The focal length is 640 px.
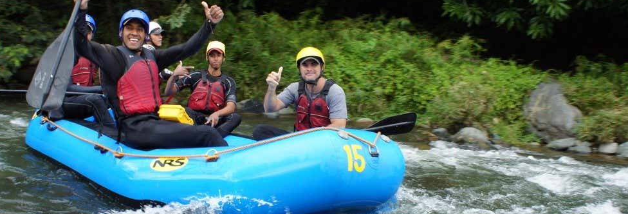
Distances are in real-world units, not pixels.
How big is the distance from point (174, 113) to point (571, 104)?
218 inches

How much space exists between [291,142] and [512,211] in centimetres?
189

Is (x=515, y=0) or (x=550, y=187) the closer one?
(x=550, y=187)

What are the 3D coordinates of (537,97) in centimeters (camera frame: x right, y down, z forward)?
(284, -12, 816)

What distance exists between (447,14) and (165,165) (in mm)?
8051

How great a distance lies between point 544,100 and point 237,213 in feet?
18.0

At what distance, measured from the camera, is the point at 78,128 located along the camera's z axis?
209 inches

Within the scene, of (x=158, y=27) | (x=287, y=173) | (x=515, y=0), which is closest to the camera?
(x=287, y=173)

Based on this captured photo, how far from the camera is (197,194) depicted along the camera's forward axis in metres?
3.88

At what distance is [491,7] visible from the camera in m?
9.34

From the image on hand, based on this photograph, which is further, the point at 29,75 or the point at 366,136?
the point at 29,75

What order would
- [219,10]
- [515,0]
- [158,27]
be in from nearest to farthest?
[219,10], [158,27], [515,0]

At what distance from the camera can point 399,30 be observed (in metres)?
10.3

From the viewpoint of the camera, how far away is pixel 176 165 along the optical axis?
4.04 metres

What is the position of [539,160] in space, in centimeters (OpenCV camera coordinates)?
(229, 54, 650)

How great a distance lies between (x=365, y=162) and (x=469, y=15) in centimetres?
587

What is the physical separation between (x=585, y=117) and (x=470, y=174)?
2653 millimetres

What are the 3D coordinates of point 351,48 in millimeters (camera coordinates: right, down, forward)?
(551, -863, 9375)

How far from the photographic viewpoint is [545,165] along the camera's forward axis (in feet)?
20.5

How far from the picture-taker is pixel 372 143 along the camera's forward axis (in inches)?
156

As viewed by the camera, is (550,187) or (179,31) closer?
(550,187)

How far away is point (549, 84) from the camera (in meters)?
8.39

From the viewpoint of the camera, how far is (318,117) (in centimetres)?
470
